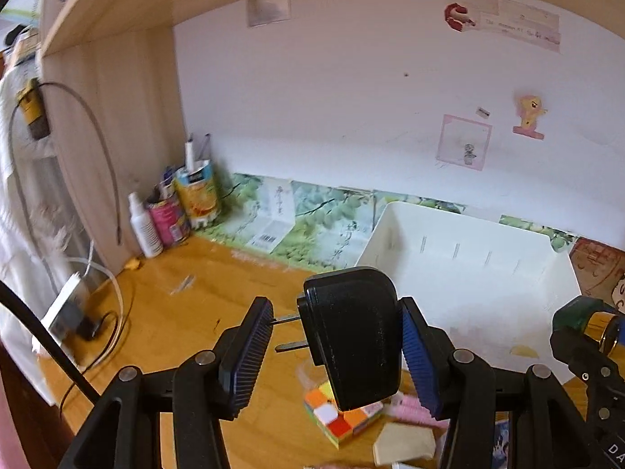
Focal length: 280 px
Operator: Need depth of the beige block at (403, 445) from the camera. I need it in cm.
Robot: 20.0cm
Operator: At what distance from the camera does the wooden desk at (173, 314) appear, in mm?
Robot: 364mm
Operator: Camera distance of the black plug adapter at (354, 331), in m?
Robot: 0.100m
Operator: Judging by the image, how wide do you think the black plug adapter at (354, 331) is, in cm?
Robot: 3.8cm
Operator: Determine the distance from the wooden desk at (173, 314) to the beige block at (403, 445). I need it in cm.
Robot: 36.0cm
